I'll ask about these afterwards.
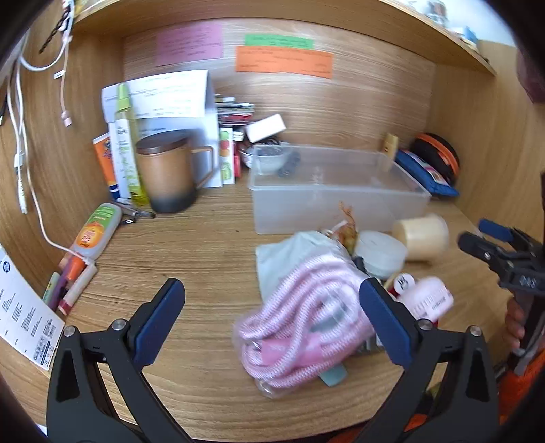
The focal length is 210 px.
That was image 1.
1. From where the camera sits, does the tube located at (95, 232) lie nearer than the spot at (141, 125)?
yes
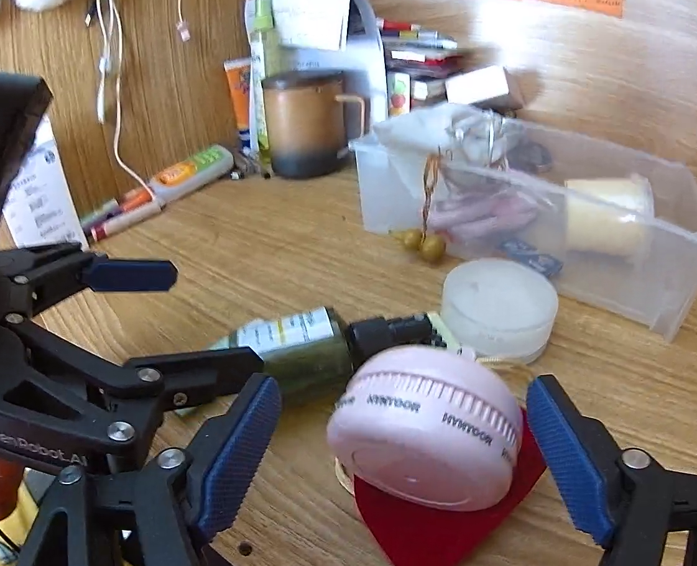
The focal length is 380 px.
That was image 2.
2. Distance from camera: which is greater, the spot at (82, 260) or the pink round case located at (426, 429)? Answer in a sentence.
When the spot at (82, 260) and the pink round case located at (426, 429) are compared by camera distance, the farther is the spot at (82, 260).
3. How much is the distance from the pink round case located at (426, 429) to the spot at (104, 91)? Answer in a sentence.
The distance from the pink round case located at (426, 429) to the spot at (104, 91) is 45.8 centimetres.
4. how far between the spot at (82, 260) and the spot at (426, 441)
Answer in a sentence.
In the real scene, the spot at (82, 260) and the spot at (426, 441) are separated by 18.6 centimetres, point to point.
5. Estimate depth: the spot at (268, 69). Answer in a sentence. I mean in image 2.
From where the picture was taken, the spot at (268, 69) is about 39.9 centimetres away.
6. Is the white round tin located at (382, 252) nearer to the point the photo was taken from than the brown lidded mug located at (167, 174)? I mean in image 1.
yes
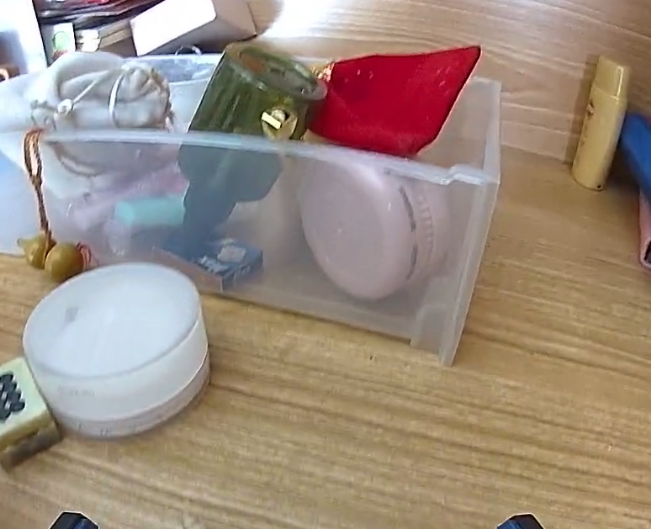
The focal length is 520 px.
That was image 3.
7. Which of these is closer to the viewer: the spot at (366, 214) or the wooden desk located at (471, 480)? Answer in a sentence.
Checking the spot at (366, 214) against the wooden desk located at (471, 480), the one with less depth is the wooden desk located at (471, 480).
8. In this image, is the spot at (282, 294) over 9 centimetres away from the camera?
yes
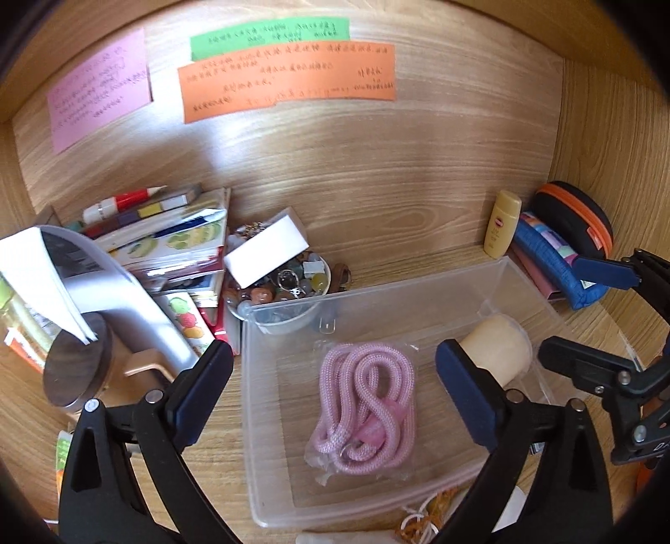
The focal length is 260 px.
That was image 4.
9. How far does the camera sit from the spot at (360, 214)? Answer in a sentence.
Measured from the camera, the spot at (360, 214) is 29.6 centimetres away.
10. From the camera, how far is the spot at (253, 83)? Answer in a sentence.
The distance from the camera to the spot at (253, 83) comes out to 17.9 centimetres.
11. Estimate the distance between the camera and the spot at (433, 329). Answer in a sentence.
The spot at (433, 329) is at a depth of 25.6 centimetres.
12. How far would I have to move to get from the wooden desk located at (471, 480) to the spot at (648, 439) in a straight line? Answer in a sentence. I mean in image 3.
The wooden desk located at (471, 480) and the spot at (648, 439) sit about 8.2 centimetres from each other.
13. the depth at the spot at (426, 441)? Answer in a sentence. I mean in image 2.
From where the picture was taken, the spot at (426, 441) is about 9.2 centimetres away.
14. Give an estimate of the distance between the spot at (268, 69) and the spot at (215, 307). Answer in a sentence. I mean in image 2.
The distance separating the spot at (268, 69) and the spot at (215, 307) is roughly 30.6 centimetres.
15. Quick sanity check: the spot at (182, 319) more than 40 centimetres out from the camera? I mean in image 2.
no
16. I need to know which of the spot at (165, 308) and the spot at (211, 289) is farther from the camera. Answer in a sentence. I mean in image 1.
Of the two, the spot at (165, 308) and the spot at (211, 289), the farther is the spot at (211, 289).
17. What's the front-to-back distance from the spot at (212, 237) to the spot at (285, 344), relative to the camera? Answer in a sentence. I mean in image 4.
The difference in camera distance, the spot at (285, 344) minus the spot at (212, 237), is 7.3 centimetres.
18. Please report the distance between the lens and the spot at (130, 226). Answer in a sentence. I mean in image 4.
By my estimate, the spot at (130, 226) is 16.9 centimetres from the camera.
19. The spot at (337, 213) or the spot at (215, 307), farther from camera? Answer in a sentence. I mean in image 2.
Of the spot at (337, 213) and the spot at (215, 307), the one with the larger depth is the spot at (337, 213).
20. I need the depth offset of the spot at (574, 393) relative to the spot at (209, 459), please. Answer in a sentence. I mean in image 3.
From the viewpoint, the spot at (574, 393) is farther than the spot at (209, 459) by approximately 3.3 centimetres.
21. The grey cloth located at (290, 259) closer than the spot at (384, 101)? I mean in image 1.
yes
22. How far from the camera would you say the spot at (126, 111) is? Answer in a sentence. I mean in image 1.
Seen from the camera, the spot at (126, 111) lies at a depth of 23.1 centimetres.
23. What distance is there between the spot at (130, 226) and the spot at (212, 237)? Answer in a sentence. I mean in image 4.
Taking depth into account, the spot at (130, 226) and the spot at (212, 237) are 9.2 centimetres apart.
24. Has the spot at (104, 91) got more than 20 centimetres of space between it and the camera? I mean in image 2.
yes
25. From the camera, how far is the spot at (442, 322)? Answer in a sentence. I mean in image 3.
The spot at (442, 322) sits 19.0 centimetres from the camera.
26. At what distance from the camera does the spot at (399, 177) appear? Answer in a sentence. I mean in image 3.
Seen from the camera, the spot at (399, 177) lies at a depth of 16.3 centimetres.
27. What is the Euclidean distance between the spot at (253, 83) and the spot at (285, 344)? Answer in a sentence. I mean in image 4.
The straight-line distance between the spot at (253, 83) and the spot at (285, 344) is 25.0 centimetres.
